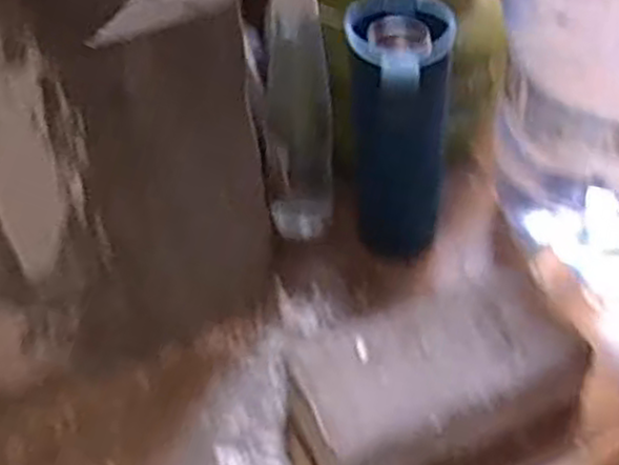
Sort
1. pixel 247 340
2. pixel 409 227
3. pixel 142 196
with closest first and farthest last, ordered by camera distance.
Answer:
1. pixel 142 196
2. pixel 247 340
3. pixel 409 227

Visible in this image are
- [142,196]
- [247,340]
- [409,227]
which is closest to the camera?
[142,196]

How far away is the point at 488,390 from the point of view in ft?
1.895

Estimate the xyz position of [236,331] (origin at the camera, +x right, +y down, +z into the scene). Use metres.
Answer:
(-0.058, 0.080, 0.706)

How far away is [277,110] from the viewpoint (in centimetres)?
72.1

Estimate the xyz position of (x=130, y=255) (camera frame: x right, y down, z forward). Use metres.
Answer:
(-0.132, 0.014, 0.631)

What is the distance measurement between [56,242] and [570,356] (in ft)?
1.250

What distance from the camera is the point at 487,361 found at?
592 mm

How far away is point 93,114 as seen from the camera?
541mm

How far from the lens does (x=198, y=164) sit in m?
0.611

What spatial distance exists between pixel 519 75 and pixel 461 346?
223 millimetres

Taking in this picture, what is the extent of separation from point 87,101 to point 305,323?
277 millimetres

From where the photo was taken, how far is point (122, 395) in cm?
66.9

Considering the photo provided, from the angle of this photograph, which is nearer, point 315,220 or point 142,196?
point 142,196

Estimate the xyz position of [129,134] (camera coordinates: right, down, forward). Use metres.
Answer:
(-0.122, -0.069, 0.564)

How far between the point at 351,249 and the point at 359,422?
0.249 metres

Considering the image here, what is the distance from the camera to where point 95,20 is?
1.608 feet

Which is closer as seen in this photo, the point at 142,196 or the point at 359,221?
the point at 142,196

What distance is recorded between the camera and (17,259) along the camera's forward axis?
1.932ft

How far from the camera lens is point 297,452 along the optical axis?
62.5cm

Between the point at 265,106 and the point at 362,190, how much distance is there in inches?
4.87

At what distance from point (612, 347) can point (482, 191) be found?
9.25 inches

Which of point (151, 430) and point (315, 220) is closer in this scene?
point (151, 430)
